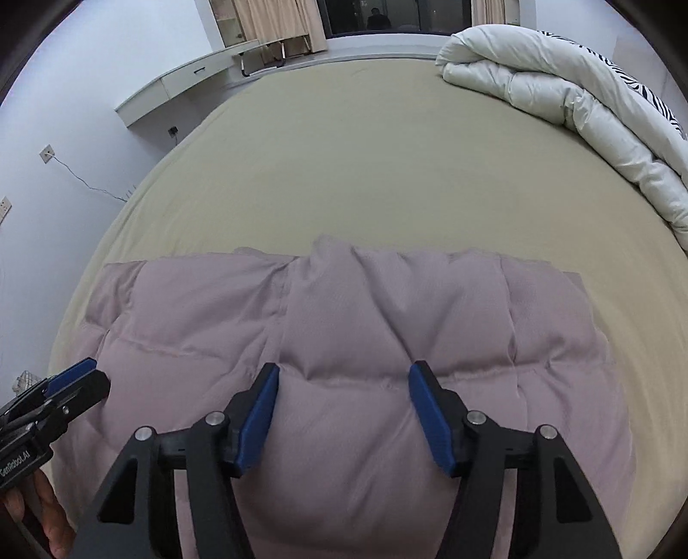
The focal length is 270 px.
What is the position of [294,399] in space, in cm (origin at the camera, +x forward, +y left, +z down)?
(11.1, 2.2, 4.5)

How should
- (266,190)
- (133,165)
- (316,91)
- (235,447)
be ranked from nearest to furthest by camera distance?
1. (235,447)
2. (266,190)
3. (316,91)
4. (133,165)

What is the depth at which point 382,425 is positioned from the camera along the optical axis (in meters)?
0.10

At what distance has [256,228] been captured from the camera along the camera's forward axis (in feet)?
0.95

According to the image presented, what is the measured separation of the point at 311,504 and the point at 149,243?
1.337ft

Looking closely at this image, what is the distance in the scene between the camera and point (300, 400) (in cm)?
11.1

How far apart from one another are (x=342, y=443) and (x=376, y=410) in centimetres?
2.1

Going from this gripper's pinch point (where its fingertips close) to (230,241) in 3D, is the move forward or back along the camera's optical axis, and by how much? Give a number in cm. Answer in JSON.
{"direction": "forward", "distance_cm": 15.5}

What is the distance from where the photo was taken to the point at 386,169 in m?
0.31

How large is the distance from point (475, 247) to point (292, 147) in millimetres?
368

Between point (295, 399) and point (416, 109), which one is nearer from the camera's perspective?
point (295, 399)

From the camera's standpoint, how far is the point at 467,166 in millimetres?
300

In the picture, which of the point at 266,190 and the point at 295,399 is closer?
the point at 295,399

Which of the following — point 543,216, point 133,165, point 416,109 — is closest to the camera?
point 543,216

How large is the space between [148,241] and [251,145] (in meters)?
0.30

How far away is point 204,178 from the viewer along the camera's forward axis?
432 mm

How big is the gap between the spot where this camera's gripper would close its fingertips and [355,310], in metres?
0.03

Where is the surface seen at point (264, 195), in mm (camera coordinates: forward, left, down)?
(320, 104, -135)

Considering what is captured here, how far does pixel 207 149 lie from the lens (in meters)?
0.52

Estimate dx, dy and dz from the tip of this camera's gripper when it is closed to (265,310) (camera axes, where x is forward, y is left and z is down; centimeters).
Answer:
(1.5, 4.5, -3.0)

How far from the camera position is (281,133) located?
1.555 feet

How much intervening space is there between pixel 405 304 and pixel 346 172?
0.818 feet

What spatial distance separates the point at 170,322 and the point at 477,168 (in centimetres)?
37.7

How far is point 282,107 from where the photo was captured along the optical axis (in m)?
0.59

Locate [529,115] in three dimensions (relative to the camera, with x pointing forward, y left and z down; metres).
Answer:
(0.454, -0.508, -0.499)

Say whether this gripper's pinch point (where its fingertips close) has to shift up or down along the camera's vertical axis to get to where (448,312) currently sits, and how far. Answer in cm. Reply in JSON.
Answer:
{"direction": "up", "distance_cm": 2.9}

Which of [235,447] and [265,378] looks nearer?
[235,447]
